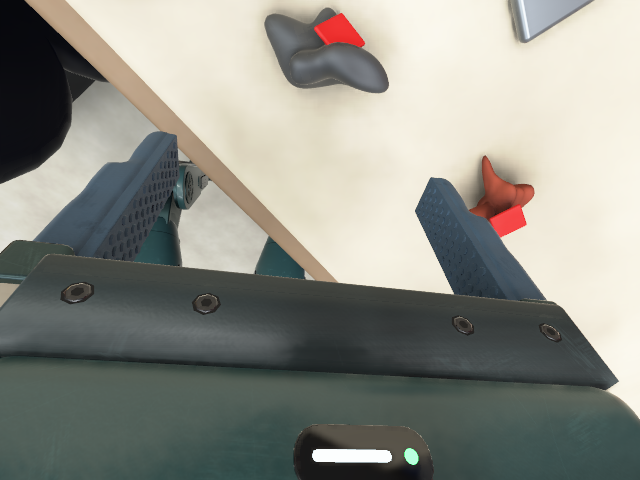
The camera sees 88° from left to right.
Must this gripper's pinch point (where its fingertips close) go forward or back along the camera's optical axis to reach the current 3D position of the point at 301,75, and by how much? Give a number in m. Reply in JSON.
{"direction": "forward", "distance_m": 0.050}

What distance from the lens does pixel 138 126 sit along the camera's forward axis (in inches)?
44.17

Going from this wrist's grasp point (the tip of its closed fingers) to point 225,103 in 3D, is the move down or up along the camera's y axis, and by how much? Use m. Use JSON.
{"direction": "up", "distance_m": 0.072}

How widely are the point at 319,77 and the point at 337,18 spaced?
3.5 centimetres

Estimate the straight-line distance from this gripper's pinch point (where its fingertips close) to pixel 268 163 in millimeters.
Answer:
140

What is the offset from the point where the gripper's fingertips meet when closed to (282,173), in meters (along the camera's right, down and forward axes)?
(-0.027, -0.029, 0.137)

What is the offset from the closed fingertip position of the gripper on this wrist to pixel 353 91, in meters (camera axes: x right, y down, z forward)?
(0.031, -0.083, 0.098)

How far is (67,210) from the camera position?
0.087 m

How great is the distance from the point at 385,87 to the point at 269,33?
0.080m

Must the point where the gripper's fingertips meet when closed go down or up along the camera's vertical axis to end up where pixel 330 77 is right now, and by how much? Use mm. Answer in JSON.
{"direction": "up", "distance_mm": 74}

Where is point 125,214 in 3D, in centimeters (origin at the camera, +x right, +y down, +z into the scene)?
(-5.5, -0.7, 9.4)

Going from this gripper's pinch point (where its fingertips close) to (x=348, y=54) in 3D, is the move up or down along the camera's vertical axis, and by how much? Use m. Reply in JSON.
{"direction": "up", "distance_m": 0.079}

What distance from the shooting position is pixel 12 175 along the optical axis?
16.30 inches

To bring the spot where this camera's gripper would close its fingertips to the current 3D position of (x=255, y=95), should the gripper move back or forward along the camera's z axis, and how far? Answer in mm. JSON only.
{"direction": "forward", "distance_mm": 94}

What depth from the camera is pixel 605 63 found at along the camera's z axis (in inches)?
9.96

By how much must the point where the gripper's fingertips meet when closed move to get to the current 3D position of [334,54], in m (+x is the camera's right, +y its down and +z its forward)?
(0.014, -0.079, 0.042)

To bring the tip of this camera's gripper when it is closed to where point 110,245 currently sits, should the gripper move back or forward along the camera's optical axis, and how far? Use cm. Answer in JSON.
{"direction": "back", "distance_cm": 6.3}

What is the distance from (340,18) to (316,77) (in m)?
0.037

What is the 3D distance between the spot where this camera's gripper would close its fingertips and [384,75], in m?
0.103

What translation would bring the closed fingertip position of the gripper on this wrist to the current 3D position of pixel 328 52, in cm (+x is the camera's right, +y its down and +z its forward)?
(1.0, -8.0, 4.2)
